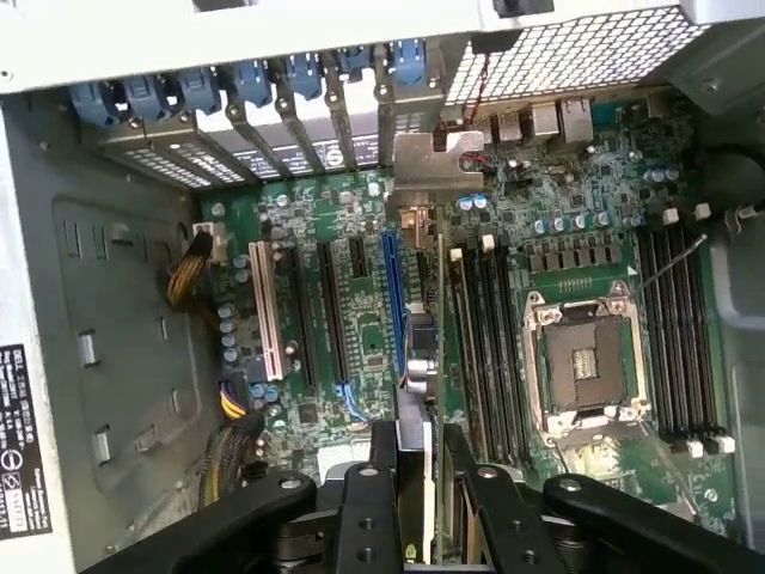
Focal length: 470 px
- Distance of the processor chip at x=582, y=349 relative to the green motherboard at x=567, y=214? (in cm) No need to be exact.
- 9 cm
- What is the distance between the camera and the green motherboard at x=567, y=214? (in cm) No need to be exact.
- 30 cm
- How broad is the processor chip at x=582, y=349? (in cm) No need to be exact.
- 5 cm
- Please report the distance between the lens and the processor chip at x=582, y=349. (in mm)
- 302 mm
